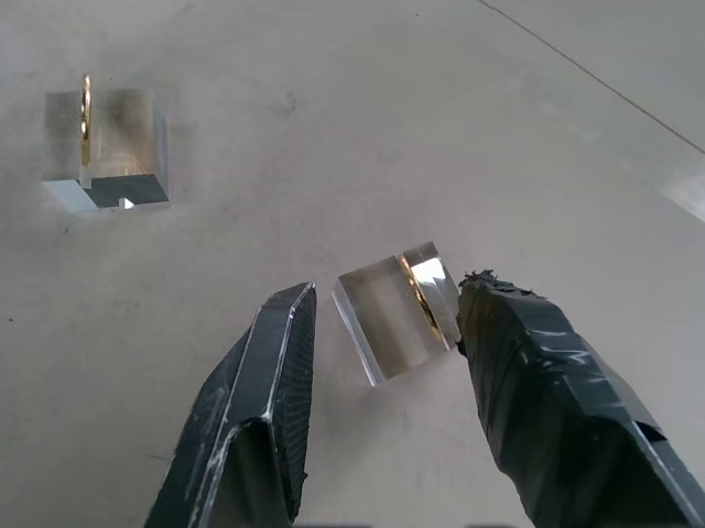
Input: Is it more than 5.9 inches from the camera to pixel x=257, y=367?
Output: nope
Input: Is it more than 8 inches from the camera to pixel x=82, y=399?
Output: nope
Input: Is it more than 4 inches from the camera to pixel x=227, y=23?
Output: yep
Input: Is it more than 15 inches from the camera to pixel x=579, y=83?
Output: nope
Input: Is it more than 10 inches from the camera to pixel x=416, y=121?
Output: nope
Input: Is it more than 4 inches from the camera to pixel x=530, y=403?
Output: nope
